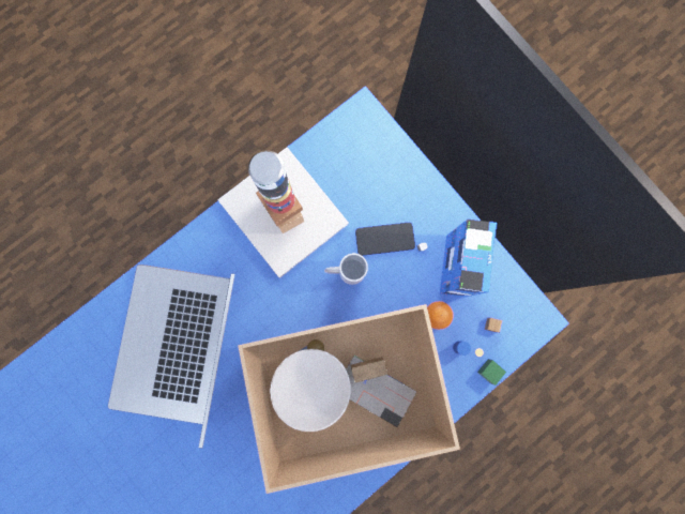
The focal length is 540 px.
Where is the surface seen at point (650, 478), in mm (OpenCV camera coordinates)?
(1109, 796, 1960)

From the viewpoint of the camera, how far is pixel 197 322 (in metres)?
1.33

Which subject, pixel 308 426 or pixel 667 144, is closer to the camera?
pixel 308 426

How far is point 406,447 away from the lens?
118.5 cm

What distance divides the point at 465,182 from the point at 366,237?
60.4 cm

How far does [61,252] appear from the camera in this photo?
79.98 inches

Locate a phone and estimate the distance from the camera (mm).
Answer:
(384,239), 1369 mm

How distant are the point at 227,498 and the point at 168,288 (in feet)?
1.72

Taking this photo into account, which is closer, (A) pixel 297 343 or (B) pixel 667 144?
(A) pixel 297 343

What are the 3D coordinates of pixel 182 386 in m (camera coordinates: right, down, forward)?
(-0.387, 0.312, 1.315)

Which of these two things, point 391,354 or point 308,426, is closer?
point 308,426

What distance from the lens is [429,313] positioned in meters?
1.30

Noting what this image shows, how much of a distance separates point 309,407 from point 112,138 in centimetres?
139.7

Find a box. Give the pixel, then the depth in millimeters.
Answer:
(468,259), 1151 millimeters

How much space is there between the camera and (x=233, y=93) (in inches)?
83.32

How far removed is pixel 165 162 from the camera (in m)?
2.08

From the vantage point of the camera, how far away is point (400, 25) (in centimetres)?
216.0

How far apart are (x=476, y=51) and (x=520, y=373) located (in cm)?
122.8

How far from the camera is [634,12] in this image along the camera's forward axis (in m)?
2.18

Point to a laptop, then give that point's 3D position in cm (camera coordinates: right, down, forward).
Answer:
[171, 345], at (-41.6, 21.5, 132.6)
